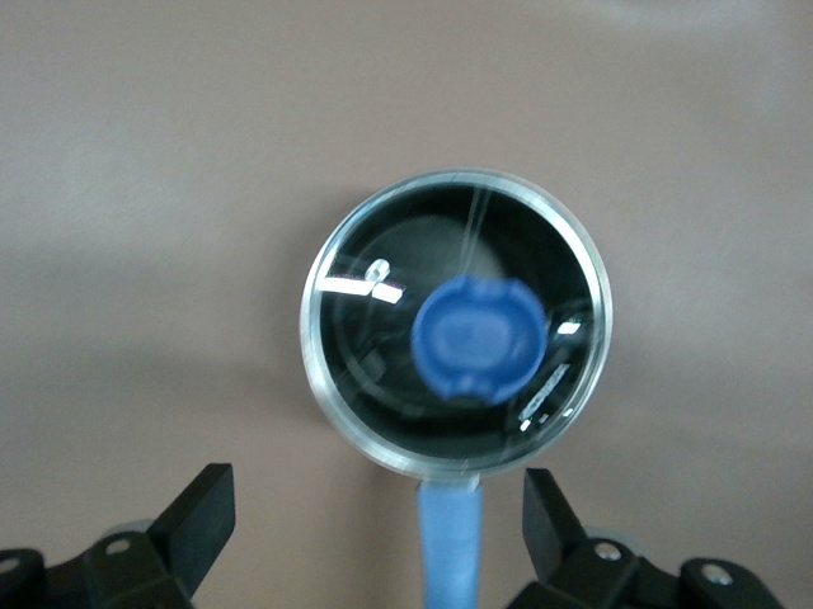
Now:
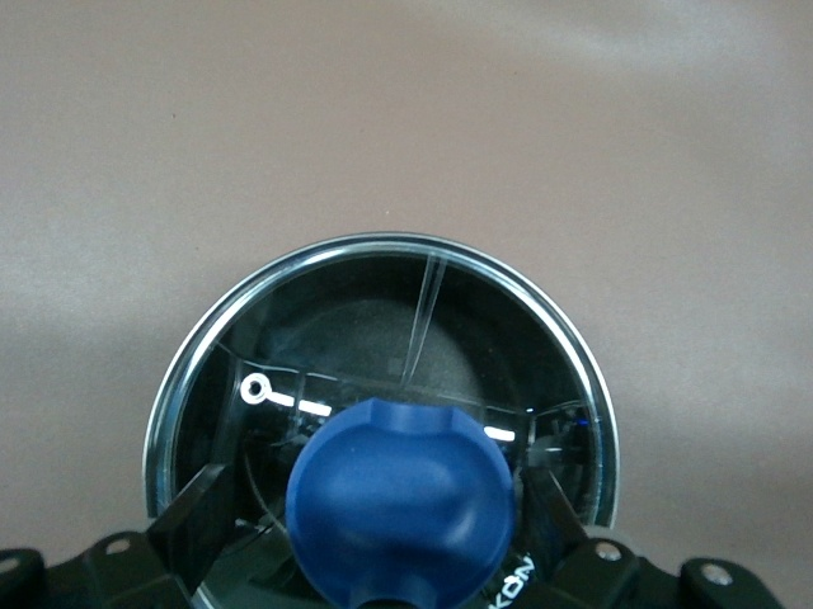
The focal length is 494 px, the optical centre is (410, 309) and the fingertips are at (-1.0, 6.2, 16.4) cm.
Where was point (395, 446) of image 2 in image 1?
[476, 306]
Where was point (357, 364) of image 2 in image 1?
[421, 266]
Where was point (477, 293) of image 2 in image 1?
[513, 213]
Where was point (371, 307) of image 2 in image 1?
[431, 222]
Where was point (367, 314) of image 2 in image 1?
[428, 227]
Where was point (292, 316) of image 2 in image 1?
[372, 230]
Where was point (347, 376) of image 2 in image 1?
[414, 274]
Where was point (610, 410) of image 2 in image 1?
[607, 302]
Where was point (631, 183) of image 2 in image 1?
[637, 128]
